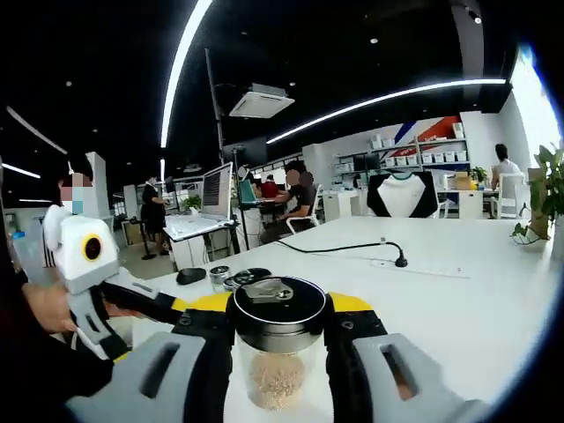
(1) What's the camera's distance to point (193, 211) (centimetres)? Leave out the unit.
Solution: 291.4
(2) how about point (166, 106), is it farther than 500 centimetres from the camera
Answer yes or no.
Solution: no
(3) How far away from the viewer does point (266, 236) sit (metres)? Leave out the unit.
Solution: 2.124
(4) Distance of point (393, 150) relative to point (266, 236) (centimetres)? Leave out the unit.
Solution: 457.7
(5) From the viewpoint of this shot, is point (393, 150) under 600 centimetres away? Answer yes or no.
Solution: yes
